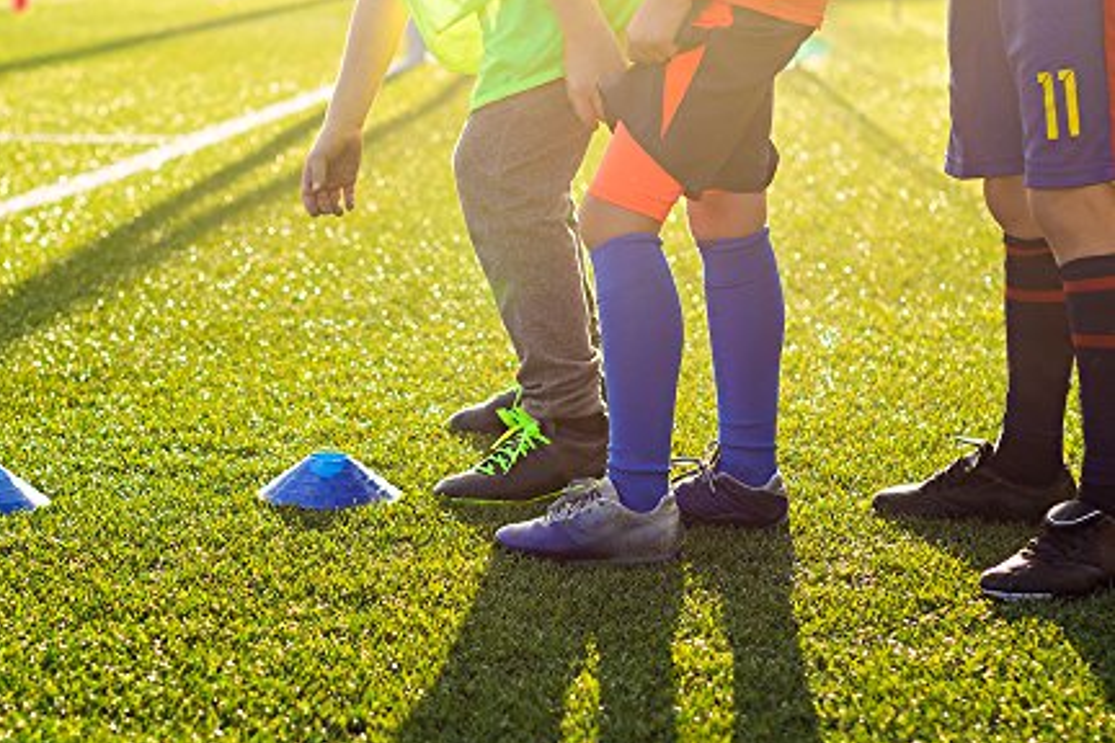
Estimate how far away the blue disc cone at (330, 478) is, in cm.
353.4
